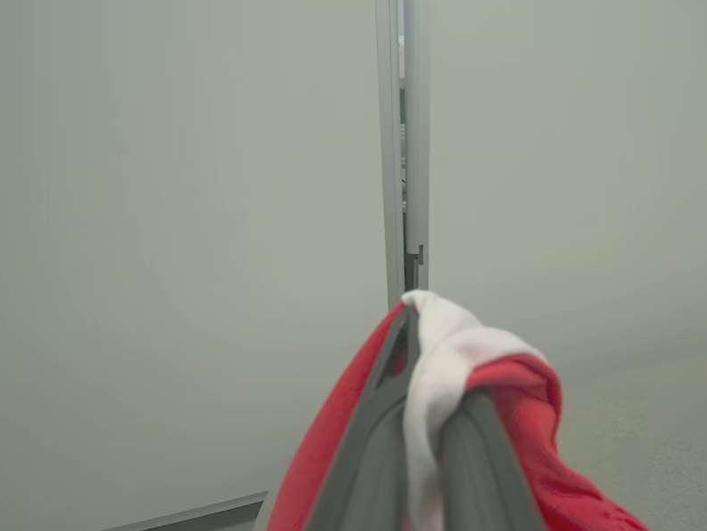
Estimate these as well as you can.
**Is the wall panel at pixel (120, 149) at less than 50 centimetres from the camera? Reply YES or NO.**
NO

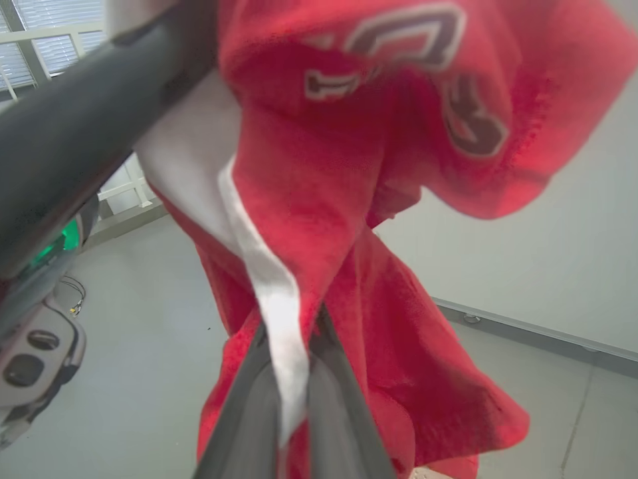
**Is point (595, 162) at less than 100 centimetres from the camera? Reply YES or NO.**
YES

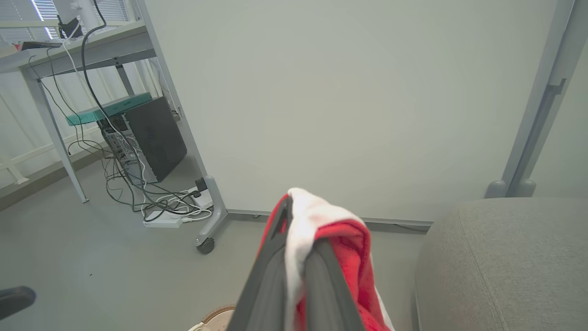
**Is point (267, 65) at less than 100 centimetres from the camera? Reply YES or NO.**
YES

